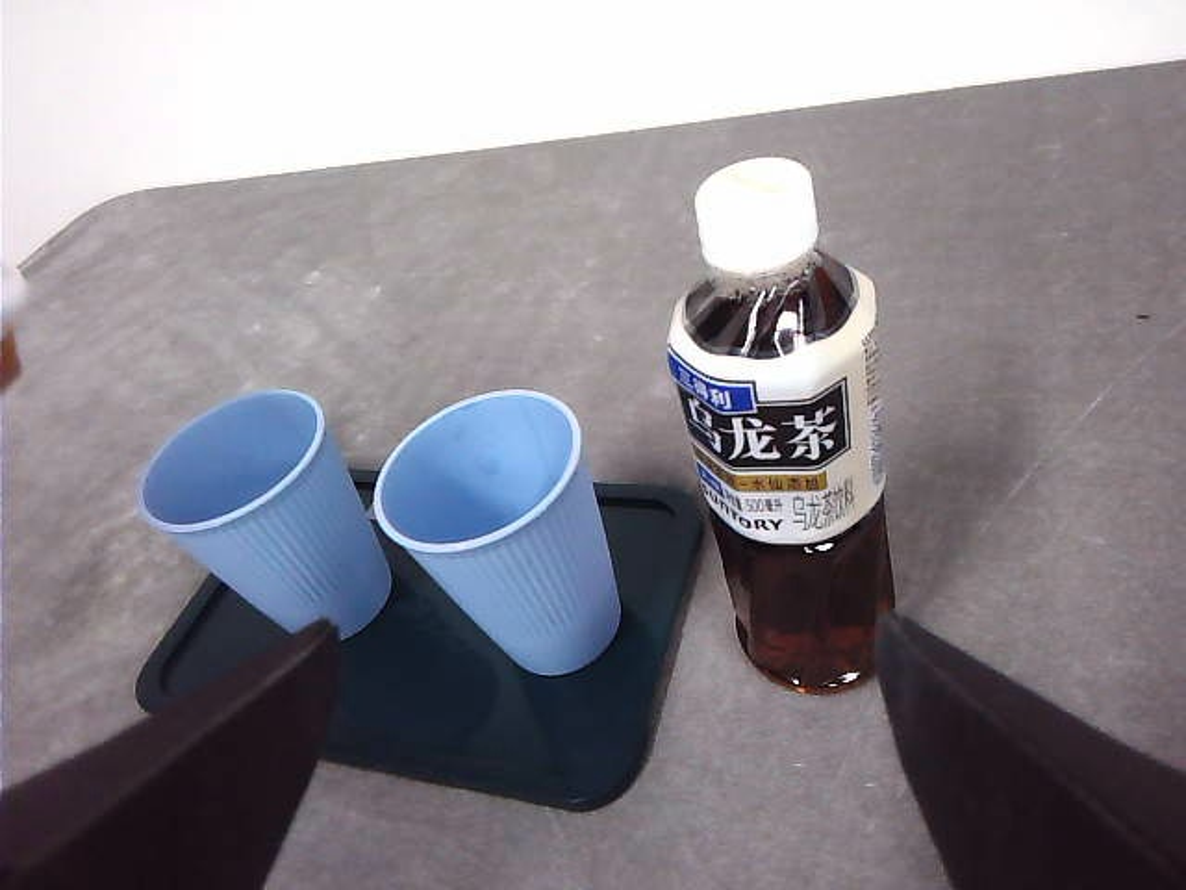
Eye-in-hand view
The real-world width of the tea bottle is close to 2.2 inches.
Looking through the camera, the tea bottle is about 9.3 inches away.
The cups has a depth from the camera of 13.4 inches.
